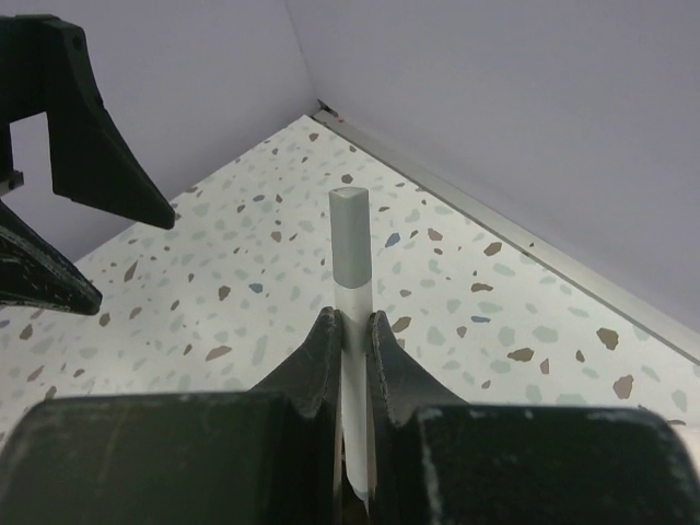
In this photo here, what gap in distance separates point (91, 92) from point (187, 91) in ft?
1.173

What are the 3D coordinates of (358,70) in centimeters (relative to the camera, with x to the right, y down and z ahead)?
(-0.1, -24.9, 53.6)

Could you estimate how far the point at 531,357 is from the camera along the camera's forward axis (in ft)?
1.140

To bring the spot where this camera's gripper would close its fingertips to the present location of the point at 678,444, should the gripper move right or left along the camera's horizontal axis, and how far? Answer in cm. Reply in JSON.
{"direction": "right", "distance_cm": 2.6}

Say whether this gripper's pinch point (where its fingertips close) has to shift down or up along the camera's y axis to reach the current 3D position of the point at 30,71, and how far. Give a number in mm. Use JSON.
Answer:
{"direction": "up", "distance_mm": 122}

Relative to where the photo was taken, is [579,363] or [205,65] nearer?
[579,363]

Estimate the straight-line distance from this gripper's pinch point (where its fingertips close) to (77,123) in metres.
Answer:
0.212

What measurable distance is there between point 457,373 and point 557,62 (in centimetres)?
24.6

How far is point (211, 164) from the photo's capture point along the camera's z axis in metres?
0.642

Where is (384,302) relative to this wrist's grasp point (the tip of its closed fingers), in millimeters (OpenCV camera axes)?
(26, 14, 264)

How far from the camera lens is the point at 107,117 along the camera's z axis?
25.3cm

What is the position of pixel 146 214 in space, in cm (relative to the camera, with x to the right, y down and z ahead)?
(-13.5, -3.4, 27.2)

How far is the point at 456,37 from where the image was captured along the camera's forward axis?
1.206 ft

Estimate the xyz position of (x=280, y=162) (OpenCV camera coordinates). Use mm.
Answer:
(-108, -147, 591)

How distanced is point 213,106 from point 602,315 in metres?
0.542

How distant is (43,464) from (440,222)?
0.444 metres

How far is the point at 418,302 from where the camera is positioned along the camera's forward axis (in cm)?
40.5

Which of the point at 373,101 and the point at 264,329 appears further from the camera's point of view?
the point at 373,101

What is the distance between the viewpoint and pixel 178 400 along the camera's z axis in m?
0.034

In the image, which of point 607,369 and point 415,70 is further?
point 415,70

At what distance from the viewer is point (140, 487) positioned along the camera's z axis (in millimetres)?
30

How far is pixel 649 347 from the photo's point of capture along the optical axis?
330 millimetres

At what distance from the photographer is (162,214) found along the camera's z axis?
0.271 metres

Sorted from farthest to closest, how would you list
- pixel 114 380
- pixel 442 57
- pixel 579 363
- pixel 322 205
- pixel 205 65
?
pixel 205 65 → pixel 322 205 → pixel 114 380 → pixel 442 57 → pixel 579 363

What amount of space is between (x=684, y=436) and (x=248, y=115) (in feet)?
2.024

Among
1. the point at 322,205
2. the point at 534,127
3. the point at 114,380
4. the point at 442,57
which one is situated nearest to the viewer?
the point at 534,127

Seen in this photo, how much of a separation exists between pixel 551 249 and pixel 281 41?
18.28 inches
